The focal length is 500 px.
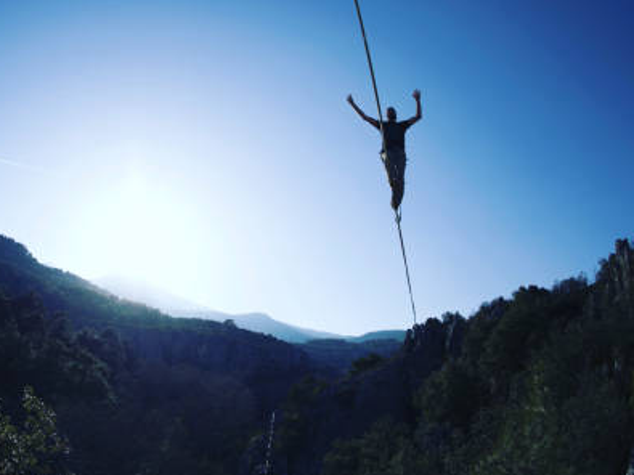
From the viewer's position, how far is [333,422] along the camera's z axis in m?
59.2

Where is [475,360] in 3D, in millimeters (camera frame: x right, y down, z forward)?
(14491, 11289, 47850)

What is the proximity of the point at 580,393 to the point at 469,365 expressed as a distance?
23854 millimetres

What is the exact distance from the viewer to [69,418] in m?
51.4

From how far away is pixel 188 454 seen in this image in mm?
56588

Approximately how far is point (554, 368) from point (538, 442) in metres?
9.90

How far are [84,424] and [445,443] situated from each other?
122 feet

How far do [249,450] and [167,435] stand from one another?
9926 millimetres

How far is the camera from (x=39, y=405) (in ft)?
48.2

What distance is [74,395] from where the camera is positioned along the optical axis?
58.0 meters

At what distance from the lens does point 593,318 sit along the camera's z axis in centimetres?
3473

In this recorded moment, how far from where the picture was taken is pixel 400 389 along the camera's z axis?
58.8 meters

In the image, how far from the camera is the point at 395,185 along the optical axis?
828 cm

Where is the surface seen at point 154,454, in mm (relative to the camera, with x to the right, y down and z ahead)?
(-17222, 22903, 52130)

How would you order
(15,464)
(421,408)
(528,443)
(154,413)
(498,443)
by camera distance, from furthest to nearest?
(154,413), (421,408), (498,443), (528,443), (15,464)

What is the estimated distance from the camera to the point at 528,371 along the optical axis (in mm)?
35139

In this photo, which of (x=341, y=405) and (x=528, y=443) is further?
(x=341, y=405)

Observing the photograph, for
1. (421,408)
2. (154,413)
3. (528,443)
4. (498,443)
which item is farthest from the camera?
(154,413)

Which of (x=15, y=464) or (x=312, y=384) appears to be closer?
(x=15, y=464)

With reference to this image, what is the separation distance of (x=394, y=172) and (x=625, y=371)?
78.2ft

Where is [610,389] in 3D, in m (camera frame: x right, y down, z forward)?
(13.04, 6.75, 23.71)

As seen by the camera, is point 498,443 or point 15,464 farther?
point 498,443

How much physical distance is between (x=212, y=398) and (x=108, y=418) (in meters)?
25.0
